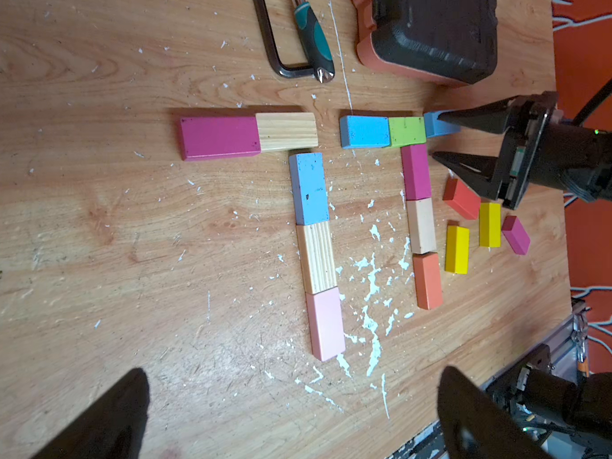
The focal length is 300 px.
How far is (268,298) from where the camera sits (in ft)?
0.88

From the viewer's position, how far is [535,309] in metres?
0.55

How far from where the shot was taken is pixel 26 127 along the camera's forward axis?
172 mm

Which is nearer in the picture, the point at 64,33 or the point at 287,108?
the point at 64,33

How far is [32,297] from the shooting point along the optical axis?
17.8 cm

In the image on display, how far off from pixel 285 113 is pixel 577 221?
0.73m

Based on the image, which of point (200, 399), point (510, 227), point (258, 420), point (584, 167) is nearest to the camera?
point (200, 399)

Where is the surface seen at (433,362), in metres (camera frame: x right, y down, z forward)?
(0.160, 0.157, 0.396)

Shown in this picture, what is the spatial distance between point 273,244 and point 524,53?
0.57 metres

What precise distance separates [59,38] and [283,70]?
163mm

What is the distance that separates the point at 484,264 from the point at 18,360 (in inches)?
20.46

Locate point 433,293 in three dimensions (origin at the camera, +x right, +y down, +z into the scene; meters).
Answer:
(0.152, 0.072, 0.373)

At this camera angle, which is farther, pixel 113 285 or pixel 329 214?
pixel 329 214

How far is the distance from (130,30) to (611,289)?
90.6 centimetres

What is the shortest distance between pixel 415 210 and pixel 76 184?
325mm

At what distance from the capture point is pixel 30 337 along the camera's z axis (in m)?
0.18

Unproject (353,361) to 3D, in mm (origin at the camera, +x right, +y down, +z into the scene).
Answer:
(48, 128, 322)

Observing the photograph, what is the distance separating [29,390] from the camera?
0.18 m

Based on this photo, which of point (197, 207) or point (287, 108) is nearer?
point (197, 207)

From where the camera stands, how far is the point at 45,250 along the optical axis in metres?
0.18

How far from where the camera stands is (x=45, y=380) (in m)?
0.18

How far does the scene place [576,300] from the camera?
697 millimetres

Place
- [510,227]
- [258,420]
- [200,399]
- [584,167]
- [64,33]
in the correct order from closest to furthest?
[64,33] → [200,399] → [258,420] → [584,167] → [510,227]
